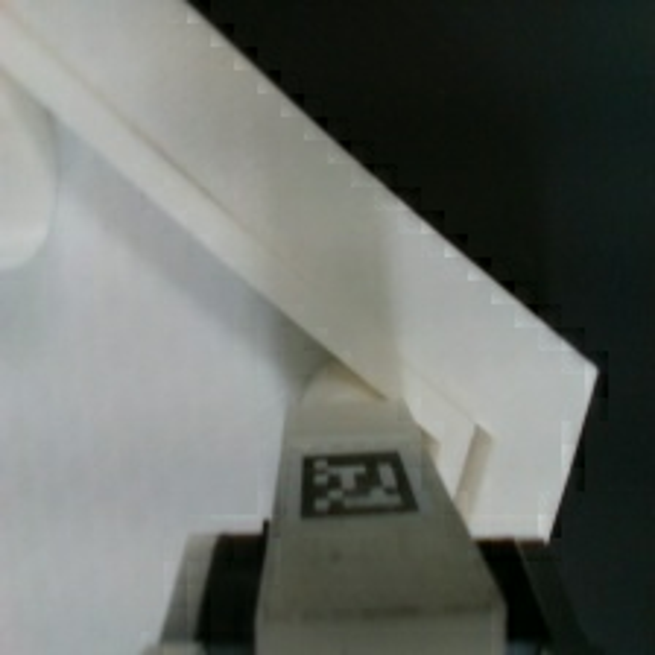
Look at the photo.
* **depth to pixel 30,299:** 14.5 cm
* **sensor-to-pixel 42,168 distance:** 13.4 cm
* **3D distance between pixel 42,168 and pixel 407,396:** 11.0 cm
